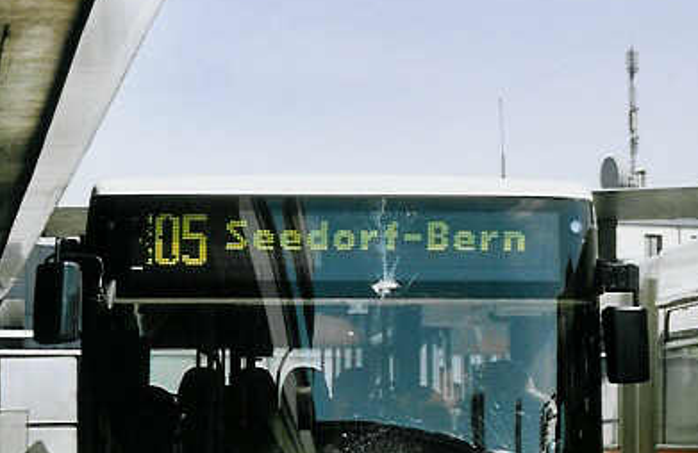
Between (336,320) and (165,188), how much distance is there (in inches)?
43.2

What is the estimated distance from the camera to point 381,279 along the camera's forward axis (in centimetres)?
1240

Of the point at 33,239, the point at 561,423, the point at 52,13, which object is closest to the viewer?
the point at 561,423

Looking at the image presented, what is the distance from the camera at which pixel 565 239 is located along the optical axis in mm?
12564

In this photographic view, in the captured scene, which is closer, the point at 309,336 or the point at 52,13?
the point at 309,336

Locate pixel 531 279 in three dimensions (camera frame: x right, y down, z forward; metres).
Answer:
(0.91, 0.26, 12.49)

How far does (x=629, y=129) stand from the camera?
5579cm

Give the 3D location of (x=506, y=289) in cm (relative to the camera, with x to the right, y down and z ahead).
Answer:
(78, 32, 1244)

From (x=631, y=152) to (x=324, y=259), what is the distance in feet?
152

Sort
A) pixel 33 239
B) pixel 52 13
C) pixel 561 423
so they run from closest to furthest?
pixel 561 423 < pixel 52 13 < pixel 33 239

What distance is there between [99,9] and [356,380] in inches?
259

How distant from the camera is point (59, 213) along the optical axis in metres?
43.7

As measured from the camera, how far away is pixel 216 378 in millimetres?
12216

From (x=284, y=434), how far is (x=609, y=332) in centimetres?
172

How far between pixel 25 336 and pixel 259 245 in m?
23.4

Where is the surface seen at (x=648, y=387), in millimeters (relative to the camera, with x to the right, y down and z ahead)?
(2092, 1126, 17348)

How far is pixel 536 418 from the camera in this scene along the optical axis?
12243 millimetres

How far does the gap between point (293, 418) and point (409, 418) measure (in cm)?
57

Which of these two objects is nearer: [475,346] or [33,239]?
[475,346]

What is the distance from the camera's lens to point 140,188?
493 inches

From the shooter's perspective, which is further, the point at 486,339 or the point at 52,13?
the point at 52,13

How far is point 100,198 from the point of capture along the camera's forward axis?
12437 millimetres

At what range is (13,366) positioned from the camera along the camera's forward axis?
29632mm
